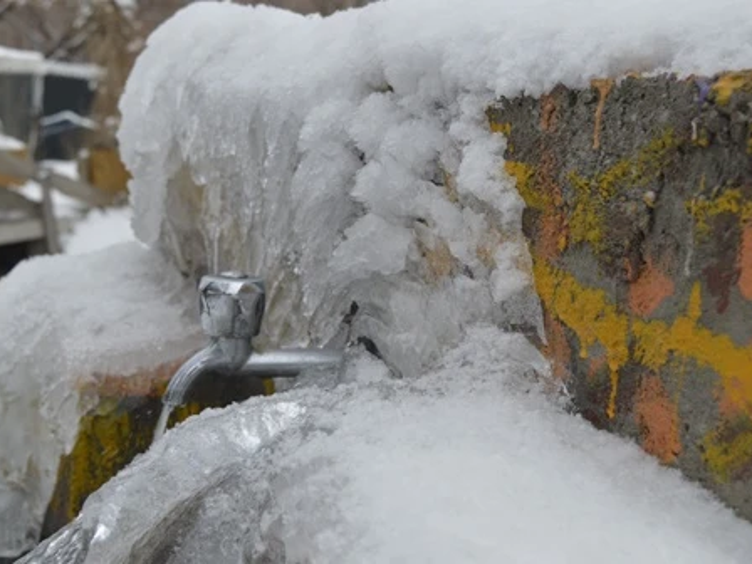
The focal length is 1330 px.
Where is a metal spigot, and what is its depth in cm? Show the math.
Pixel: (235, 341)
Endpoints: (168, 381), (341, 349)
Size in pixels = √((341 - 168)² + (381 - 349)²) = 176 px
Real size ≈ 11.5 cm
Depth = focal length · real size / size in pixels = 1330 · 11.5 / 176 = 86.9 cm
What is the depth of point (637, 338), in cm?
68.0
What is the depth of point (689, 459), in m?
0.655
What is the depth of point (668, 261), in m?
0.658
